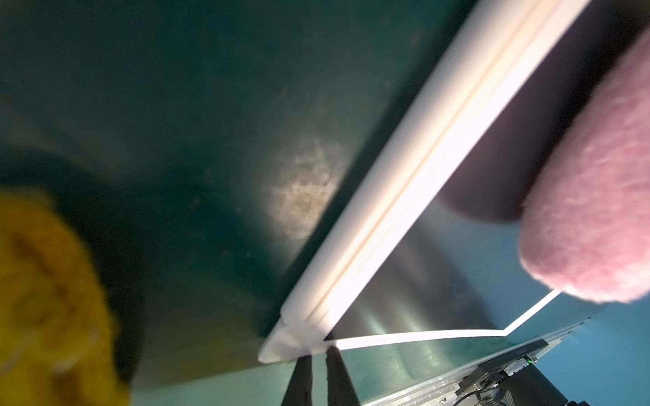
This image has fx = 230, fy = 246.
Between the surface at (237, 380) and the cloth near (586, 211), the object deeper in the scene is the surface at (237, 380).
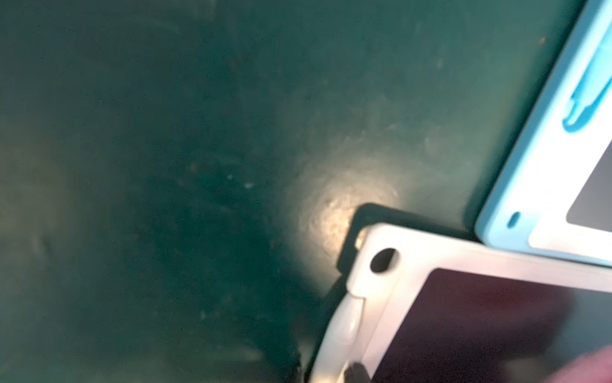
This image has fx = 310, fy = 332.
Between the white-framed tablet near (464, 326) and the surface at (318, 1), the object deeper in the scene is the white-framed tablet near (464, 326).
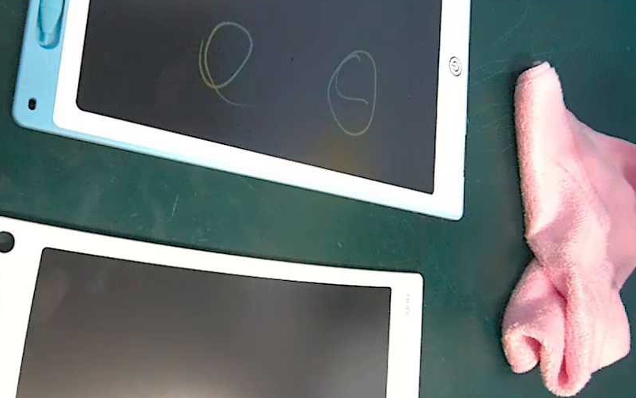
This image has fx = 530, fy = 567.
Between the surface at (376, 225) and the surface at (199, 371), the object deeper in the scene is the surface at (376, 225).
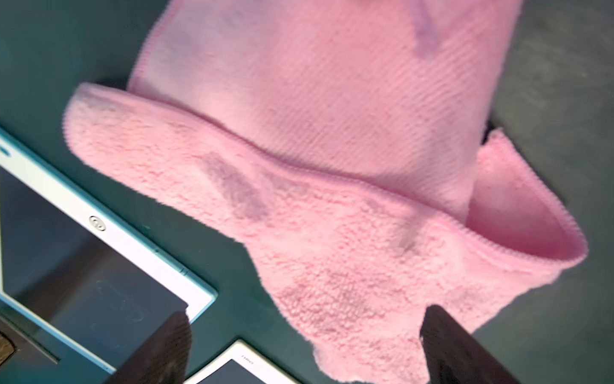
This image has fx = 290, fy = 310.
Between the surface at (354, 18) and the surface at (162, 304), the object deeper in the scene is the surface at (162, 304).
